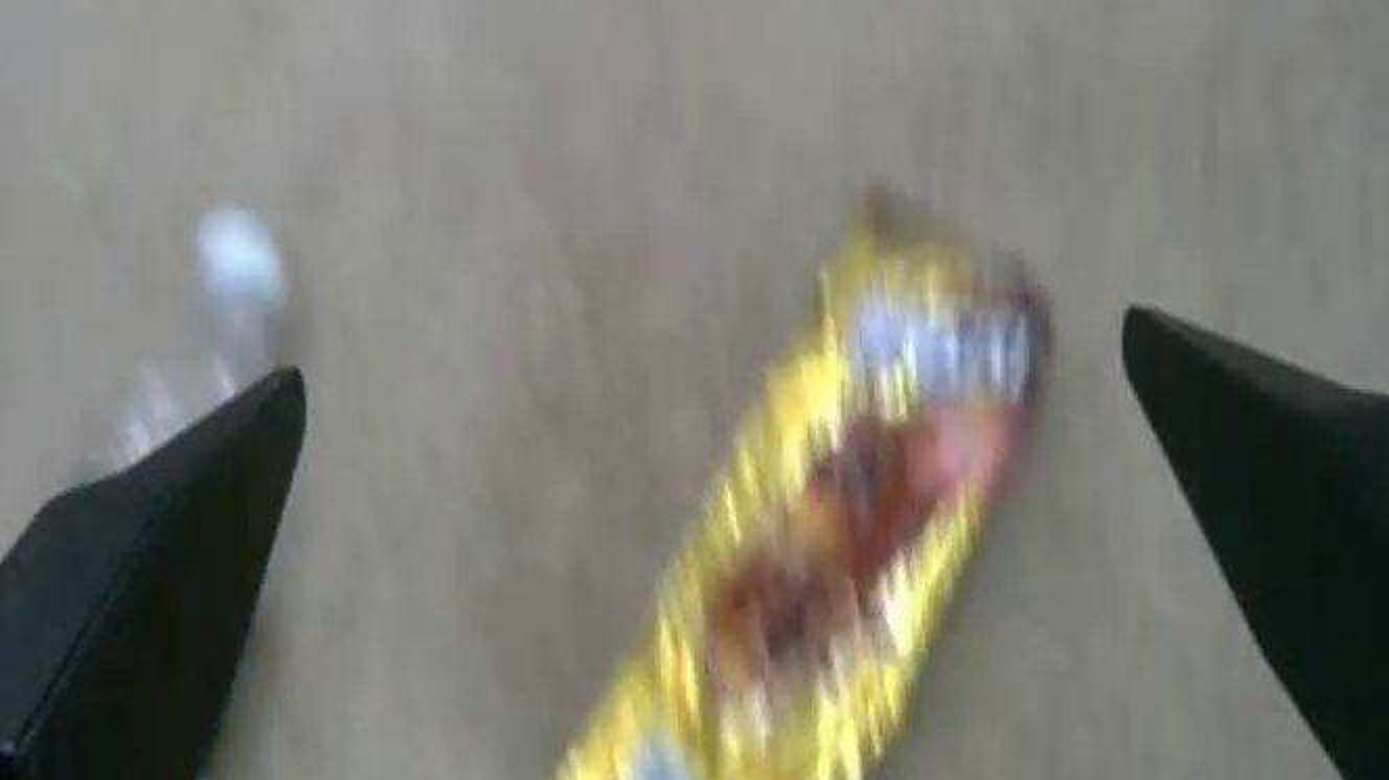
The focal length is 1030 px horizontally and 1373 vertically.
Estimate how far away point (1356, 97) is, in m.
0.35
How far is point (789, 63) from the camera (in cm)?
41.1
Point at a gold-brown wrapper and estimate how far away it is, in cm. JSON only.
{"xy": [758, 699], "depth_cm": 28.4}
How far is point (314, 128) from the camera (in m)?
0.45
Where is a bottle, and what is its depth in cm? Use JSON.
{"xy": [241, 281], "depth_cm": 36.9}
